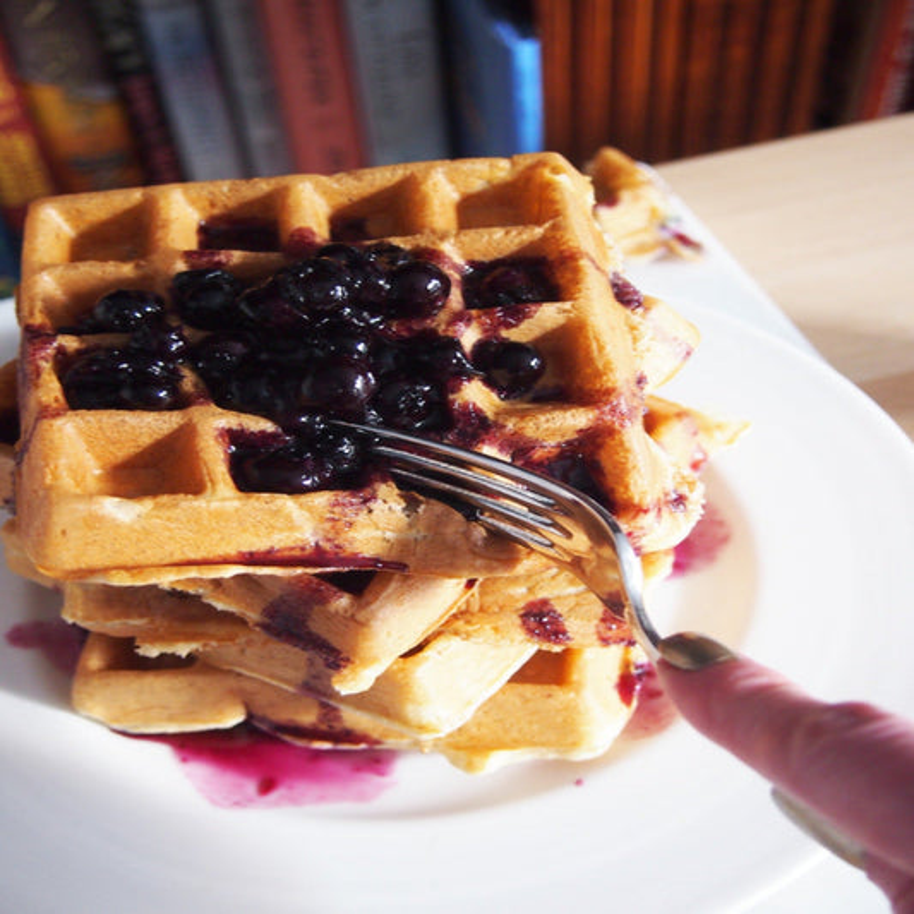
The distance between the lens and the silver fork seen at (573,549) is 26.8 cm.
